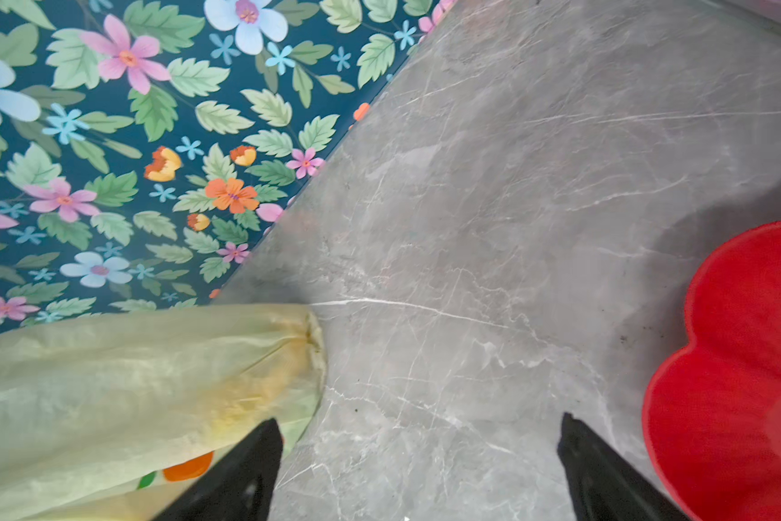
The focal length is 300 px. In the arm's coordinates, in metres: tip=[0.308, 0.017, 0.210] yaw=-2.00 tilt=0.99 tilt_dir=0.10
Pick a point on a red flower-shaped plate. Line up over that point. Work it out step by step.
Red flower-shaped plate: pixel (737, 409)
Going straight down, the gripper lands at: (565, 397)
Gap right in the image ≈ 0.096 m
Gap up in the image ≈ -0.003 m
Image right, in the arm's axes = (cos(yaw), sin(yaw)) = (cos(-2.00), sin(-2.00)) = (-0.416, -0.909)
Image up, in the arm's axes = (-sin(yaw), cos(yaw)) = (0.909, -0.416)
Move = gap right × image right + gap up × image up = 0.096 × (-0.416, -0.909) + (-0.003) × (0.909, -0.416) = (-0.043, -0.086) m
Target = tip + move = (0.308, 0.017) + (-0.043, -0.086) = (0.265, -0.069) m
Length of the move = √((-0.043)² + (-0.086)²) = 0.096 m
Lined up to begin with (within 0.02 m)? 0.096 ≥ 0.02, so no
